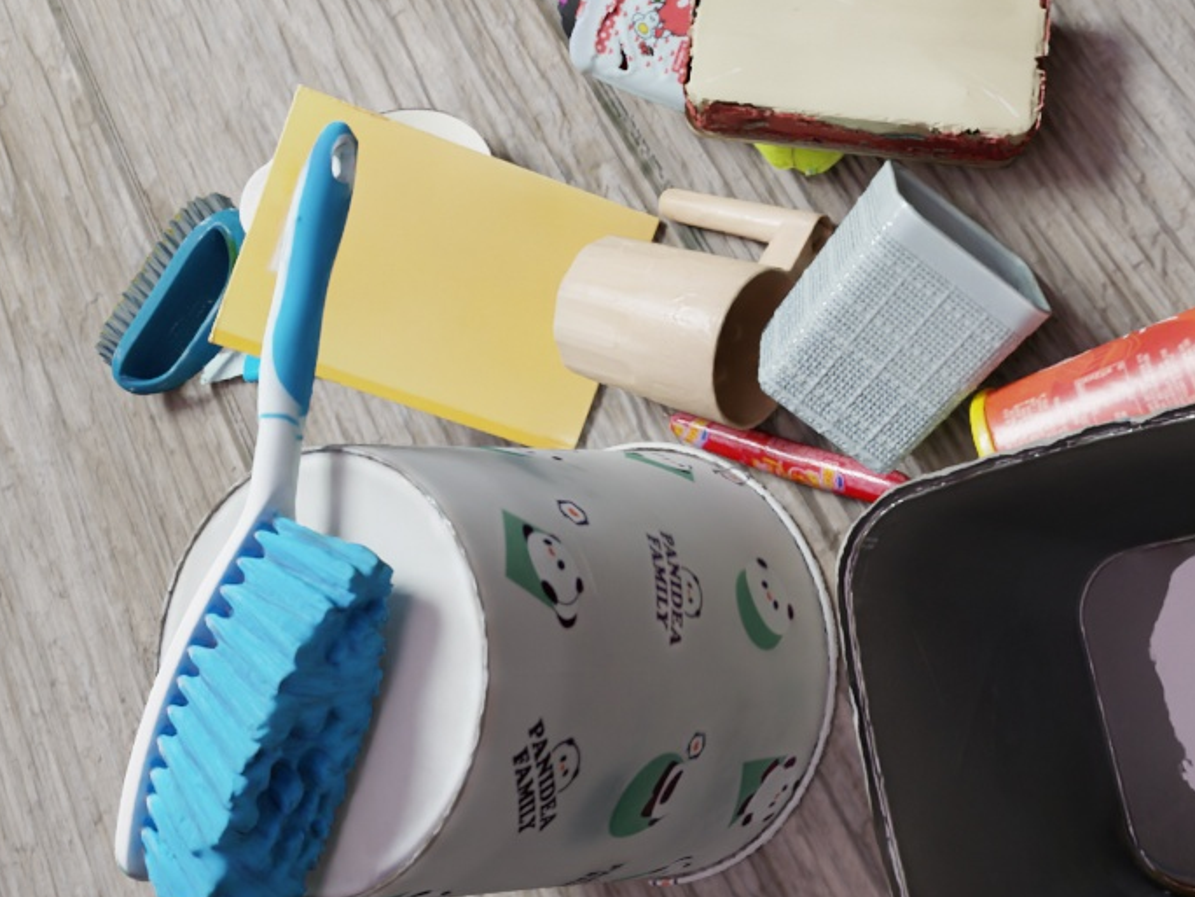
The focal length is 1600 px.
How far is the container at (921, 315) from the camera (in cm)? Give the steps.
Edges: (979, 223), (817, 433)
Real size ≈ 12.4 cm
Size in the image = sqrt((979 - 817)^2 + (433 - 223)^2) = 265 px
Distance from the camera = focal length * real size / size in the image = 1600 * 12.4 / 265 = 74.9 cm
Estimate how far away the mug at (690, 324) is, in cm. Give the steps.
Edges: (553, 336), (777, 406)
Real size ≈ 12.2 cm
Size in the image = sqrt((777 - 553)^2 + (406 - 336)^2) = 235 px
Distance from the camera = focal length * real size / size in the image = 1600 * 12.2 / 235 = 83.1 cm
